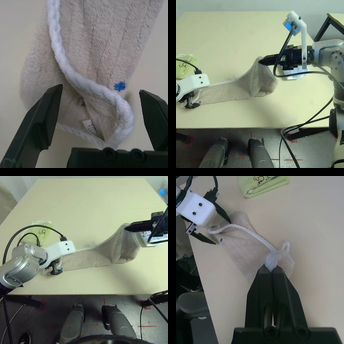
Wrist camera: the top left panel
From where this photo was taken, how far away is the curling white edging at (83, 84)? No need to be exact. 15 centimetres.
Next: the point at (132, 18) or the white label at (90, 125), which is closer to the camera? The point at (132, 18).
Depth to the point at (80, 108), please. No need to be exact. 16 centimetres.
